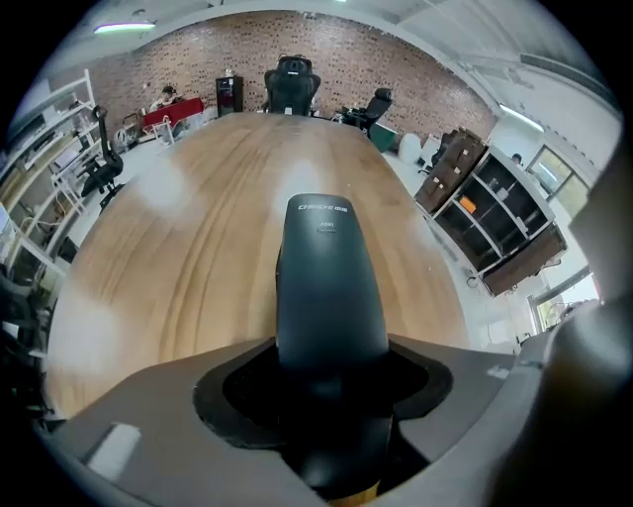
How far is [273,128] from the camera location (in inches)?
12.60

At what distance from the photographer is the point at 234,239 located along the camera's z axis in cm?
12.4

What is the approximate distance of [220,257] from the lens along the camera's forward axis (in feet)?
0.37

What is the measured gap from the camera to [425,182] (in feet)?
3.62

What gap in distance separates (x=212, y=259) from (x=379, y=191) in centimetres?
23.9

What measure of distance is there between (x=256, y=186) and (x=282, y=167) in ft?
0.20

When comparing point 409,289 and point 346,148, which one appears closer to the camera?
point 409,289

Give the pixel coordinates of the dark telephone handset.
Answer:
(330,286)

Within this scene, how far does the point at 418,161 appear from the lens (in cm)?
253.4

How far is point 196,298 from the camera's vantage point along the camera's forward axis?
0.298 feet

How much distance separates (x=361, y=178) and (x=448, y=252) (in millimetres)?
1558

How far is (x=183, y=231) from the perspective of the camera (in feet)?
0.38

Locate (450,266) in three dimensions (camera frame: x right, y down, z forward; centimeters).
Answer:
(121.3, 11.6, 111.0)

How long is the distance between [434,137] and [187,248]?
3.97 meters

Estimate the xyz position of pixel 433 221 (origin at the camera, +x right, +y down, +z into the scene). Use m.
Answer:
(1.061, -0.305, 1.164)

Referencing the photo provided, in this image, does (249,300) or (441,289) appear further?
(441,289)

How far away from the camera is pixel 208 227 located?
12.5cm

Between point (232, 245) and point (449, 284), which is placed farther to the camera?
point (449, 284)
